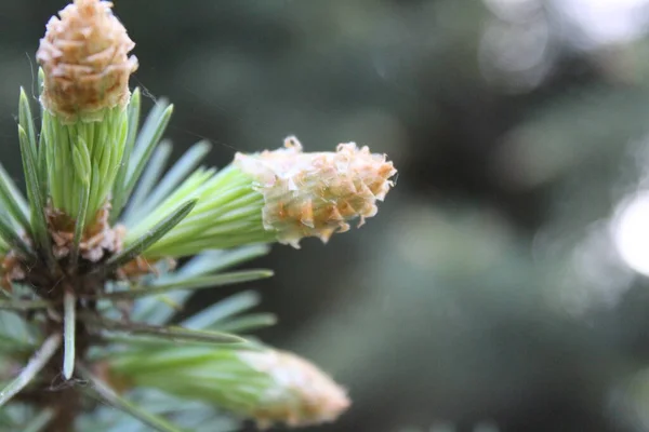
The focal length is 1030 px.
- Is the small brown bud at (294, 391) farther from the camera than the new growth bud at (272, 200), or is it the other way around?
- the small brown bud
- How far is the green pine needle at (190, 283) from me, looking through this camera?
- 4.1 inches
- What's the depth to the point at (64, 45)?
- 3.4 inches
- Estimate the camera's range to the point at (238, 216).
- 4.0 inches
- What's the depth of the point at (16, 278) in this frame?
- 4.1 inches
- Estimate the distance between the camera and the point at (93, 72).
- 3.5 inches
